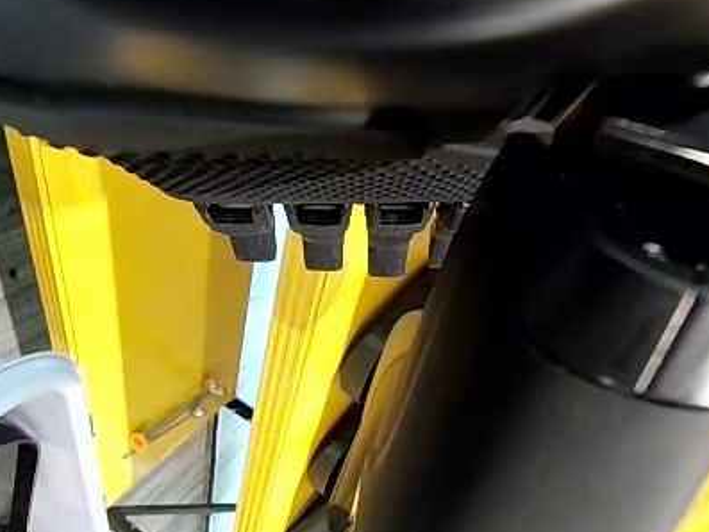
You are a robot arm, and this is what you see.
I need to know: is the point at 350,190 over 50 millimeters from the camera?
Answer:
Yes.
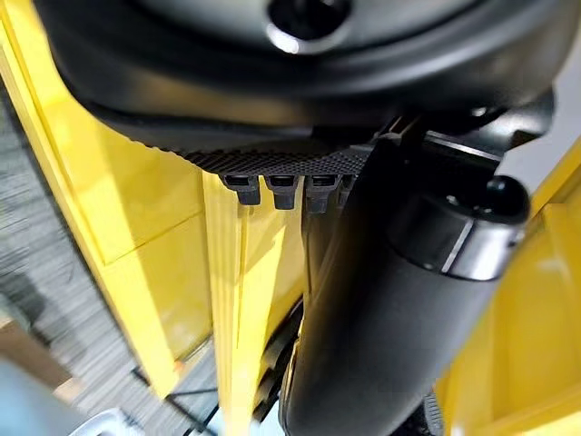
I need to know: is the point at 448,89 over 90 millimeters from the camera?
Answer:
No.
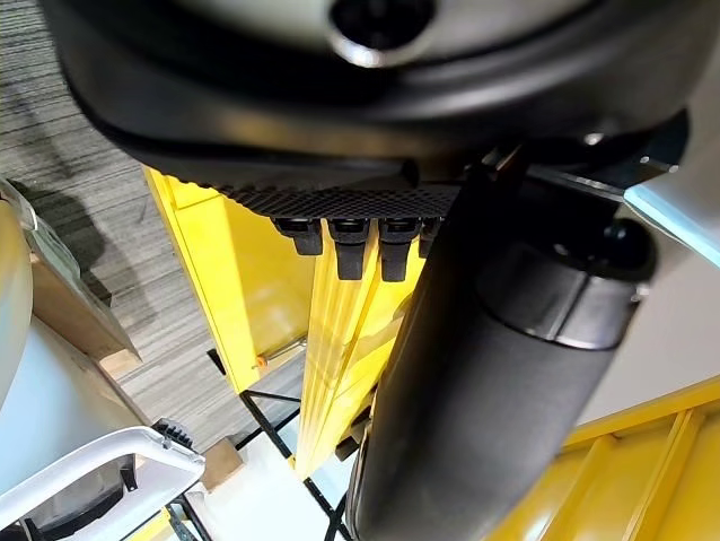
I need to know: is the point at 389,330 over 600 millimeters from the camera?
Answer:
No.
